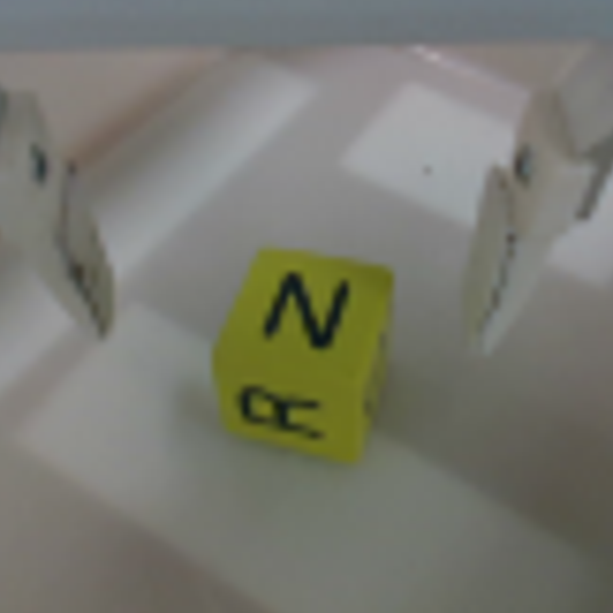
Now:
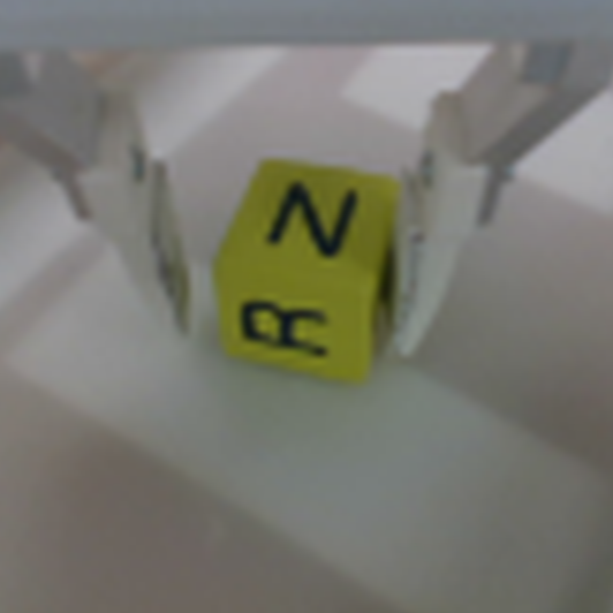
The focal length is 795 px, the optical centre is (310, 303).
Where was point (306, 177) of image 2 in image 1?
[300, 268]
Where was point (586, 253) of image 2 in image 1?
[576, 328]
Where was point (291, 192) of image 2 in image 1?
[285, 283]
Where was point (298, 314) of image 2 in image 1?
[294, 403]
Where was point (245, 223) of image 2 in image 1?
[243, 314]
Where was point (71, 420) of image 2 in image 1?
[78, 500]
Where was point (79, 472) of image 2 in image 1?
[85, 554]
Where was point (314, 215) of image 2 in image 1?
[307, 306]
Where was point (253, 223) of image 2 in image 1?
[250, 314]
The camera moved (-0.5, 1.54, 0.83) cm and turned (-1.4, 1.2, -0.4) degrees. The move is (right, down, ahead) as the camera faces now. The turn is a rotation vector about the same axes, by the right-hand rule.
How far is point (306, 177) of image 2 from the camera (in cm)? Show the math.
Match in image 1: (300, 268)
Lens distortion: small
With the camera's turn undone = (300, 268) rotated by (1.4, -1.2, 0.4) degrees = (284, 248)
Parallax in y = 248 - 177 = 71 px
Pixels from centre = 248 - 303 = -55 px
Depth = (focal length * move down - pixels from centre * move ahead) / parallax = (795 * 1.54 - (-55) * 0.83) / 71 = (1224.3 - (-45.65)) / 71 = 1269.95 / 71 = 17.9 cm
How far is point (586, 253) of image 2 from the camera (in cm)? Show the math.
Match in image 1: (576, 328)
Lens distortion: small
With the camera's turn undone = (576, 328) rotated by (1.4, -1.2, 0.4) degrees = (557, 310)
Parallax in y = 310 - 253 = 57 px
Pixels from centre = 310 - 303 = 7 px
Depth = (focal length * move down - pixels from centre * move ahead) / parallax = (795 * 1.54 - 7 * 0.83) / 57 = (1224.3 - 5.81) / 57 = 1218.49 / 57 = 21.4 cm
